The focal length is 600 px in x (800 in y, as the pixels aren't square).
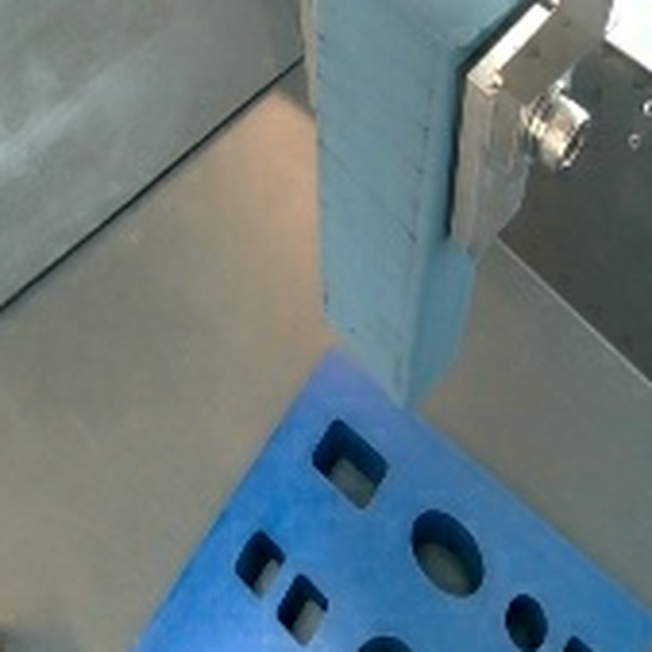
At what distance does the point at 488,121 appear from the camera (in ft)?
0.339

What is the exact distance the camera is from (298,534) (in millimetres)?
363

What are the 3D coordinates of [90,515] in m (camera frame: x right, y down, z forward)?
(-0.160, 0.097, 0.433)

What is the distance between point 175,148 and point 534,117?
491 mm

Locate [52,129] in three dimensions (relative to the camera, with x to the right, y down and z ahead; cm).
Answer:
(-22.6, -12.3, 50.9)

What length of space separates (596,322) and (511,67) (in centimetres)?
39.3

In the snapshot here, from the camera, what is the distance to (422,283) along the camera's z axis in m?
0.140

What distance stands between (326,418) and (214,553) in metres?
0.090

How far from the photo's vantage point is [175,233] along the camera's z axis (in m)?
0.524

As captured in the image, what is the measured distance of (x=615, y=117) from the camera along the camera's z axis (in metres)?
0.364

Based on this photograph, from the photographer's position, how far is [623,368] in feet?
1.440

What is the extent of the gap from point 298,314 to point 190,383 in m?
0.091

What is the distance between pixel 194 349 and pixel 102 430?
78mm

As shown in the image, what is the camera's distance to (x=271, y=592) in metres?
0.352

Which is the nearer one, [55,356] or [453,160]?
[453,160]

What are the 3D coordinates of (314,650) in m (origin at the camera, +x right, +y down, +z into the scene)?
(-0.006, 0.132, 0.338)

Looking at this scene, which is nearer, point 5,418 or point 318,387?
point 318,387

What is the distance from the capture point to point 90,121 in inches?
20.49

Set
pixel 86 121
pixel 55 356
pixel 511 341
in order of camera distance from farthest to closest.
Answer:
pixel 86 121 → pixel 55 356 → pixel 511 341

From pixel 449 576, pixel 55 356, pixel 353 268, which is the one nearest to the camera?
pixel 353 268

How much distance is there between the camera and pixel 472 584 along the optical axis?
1.232 ft

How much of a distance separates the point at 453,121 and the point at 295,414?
0.963 ft

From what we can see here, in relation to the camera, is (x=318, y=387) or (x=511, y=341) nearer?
(x=318, y=387)
